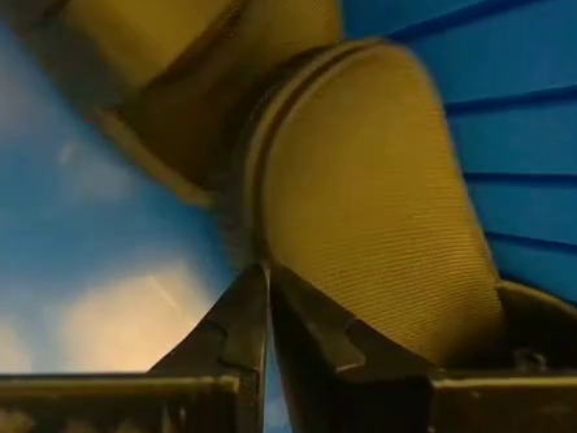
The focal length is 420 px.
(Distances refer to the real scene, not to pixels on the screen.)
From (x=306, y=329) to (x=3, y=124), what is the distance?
11.2 cm

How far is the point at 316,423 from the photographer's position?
0.245 feet

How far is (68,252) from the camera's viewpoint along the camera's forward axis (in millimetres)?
134

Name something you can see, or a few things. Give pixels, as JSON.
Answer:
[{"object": "black slide", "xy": [369, 226]}]

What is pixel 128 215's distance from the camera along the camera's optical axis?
140mm

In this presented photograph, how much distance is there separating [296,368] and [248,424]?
0.05m

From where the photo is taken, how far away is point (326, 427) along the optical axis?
70 mm

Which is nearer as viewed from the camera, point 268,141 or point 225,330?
point 225,330

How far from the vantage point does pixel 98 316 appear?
0.466 ft

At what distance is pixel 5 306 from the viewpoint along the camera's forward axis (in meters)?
0.13

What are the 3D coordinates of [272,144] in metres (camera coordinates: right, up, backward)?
(-0.005, 0.021, -0.126)

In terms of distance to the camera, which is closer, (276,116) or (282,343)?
(282,343)

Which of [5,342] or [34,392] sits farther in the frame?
[5,342]

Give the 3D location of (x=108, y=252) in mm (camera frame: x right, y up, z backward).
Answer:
(-62, -13, -140)

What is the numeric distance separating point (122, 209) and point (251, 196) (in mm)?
48

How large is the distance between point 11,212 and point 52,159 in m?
0.02

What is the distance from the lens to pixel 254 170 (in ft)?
0.41

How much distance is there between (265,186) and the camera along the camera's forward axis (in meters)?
0.12
